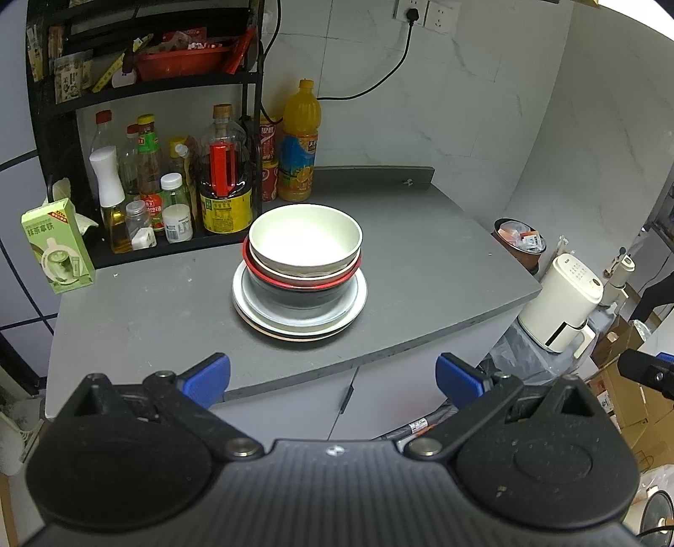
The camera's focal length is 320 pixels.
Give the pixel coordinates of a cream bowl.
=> (306, 242)
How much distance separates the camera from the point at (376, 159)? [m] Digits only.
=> 0.808
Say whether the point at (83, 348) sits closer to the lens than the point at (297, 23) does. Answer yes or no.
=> yes
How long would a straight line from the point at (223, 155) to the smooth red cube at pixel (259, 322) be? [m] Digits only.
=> smooth red cube not found
